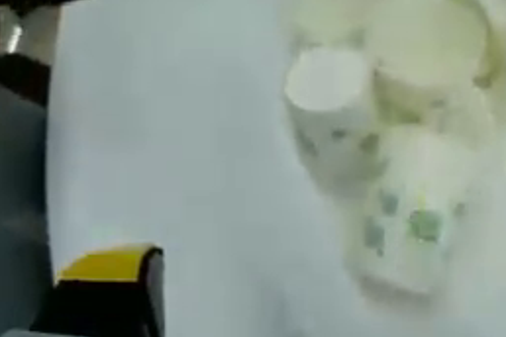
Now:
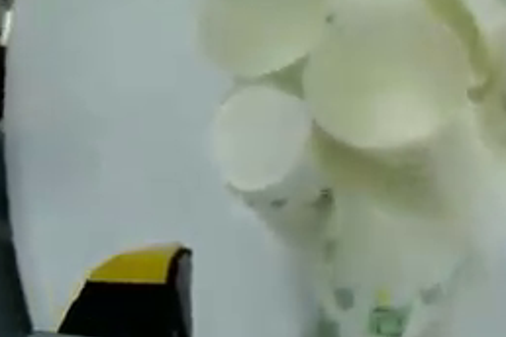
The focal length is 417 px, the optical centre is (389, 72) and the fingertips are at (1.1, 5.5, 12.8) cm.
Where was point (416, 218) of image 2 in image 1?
[448, 142]
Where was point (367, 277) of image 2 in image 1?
[409, 188]
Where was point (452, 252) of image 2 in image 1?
[472, 181]
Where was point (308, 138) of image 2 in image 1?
[368, 80]
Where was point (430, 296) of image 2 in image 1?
[458, 211]
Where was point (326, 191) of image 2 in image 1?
[372, 133]
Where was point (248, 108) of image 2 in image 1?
[317, 56]
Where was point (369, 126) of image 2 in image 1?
[414, 72]
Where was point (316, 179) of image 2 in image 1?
[368, 120]
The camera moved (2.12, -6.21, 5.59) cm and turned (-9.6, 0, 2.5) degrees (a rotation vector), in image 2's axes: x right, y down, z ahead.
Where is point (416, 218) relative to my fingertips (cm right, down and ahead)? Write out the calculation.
In image 1: (448, 142)
Lens distortion: small
With the camera's turn undone = (448, 142) rotated by (9.6, 0, -2.5) degrees = (449, 69)
Parallax in y = 69 - 218 = -149 px
Pixels from centre = 69 - 72 = -3 px
Depth = (focal length · move down - pixels from centre · move ahead) / parallax = (417 · (-6.21) - (-3) · 5.59) / (-149) = (-2589.57 - (-16.77)) / (-149) = -2572.8 / (-149) = 17.3 cm
Right of the camera ≈ 1.2 cm
Down from the camera ≈ 6.3 cm
Offset = (right, down, depth) - fingertips = (1.2, 6.3, 17.3) - (1.1, 5.5, 12.8) = (0.1, 0.8, 4.5) cm
If I closed now, would that point be between the fingertips? no
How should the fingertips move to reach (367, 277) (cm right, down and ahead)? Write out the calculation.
In image 1: (409, 188)
Lens distortion: too large to triangulate
Estimated depth ≈ 15.6 cm
Right of the camera ≈ -0.9 cm
Down from the camera ≈ 8.4 cm
Offset = (right, down, depth) - fingertips = (-0.9, 8.4, 15.6) - (1.1, 5.5, 12.8) = (-2.0, 2.9, 2.8) cm
If I closed now, would that point be between the fingertips? no
